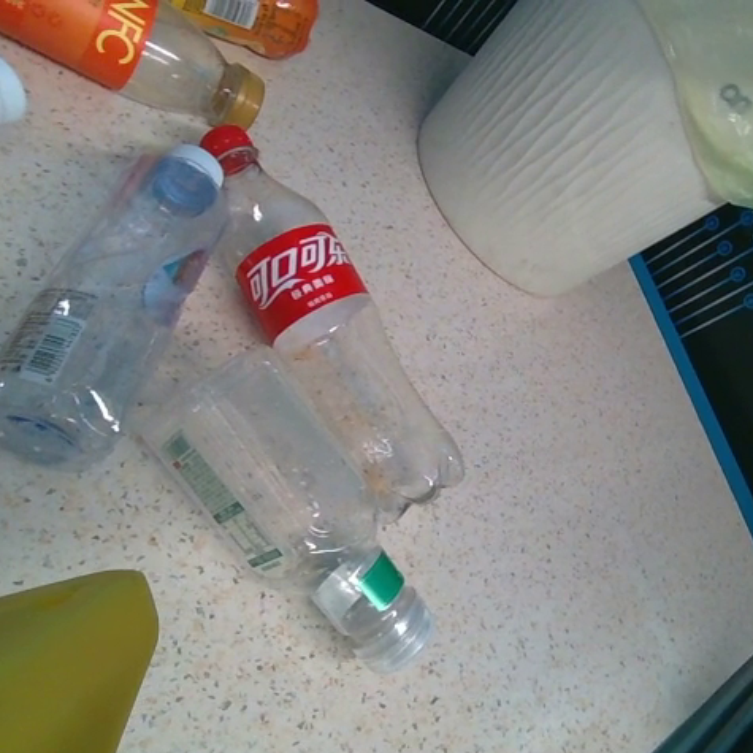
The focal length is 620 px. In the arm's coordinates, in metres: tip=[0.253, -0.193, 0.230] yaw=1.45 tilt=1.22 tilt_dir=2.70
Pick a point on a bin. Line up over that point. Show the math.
Bin: at (561, 159)
Where the gripper would land: (74, 725)
Error right in the image ≈ 0.168 m
Error up in the image ≈ 0.365 m
Image right, in the arm's axes = (cos(yaw), sin(yaw)) = (cos(1.45), sin(1.45)) = (0.121, 0.993)
Image up, in the arm's axes = (-sin(yaw), cos(yaw)) = (-0.993, 0.121)
Move = error right × image right + error up × image up = 0.168 × (0.121, 0.993) + 0.365 × (-0.993, 0.121) = (-0.342, 0.211) m
New position = tip + move = (0.253, -0.193) + (-0.342, 0.211) = (-0.089, 0.018) m
Distance to move = √((-0.342)² + 0.211²) = 0.402 m
Already lined up (within 0.02 m)? 0.402 ≥ 0.02, so no
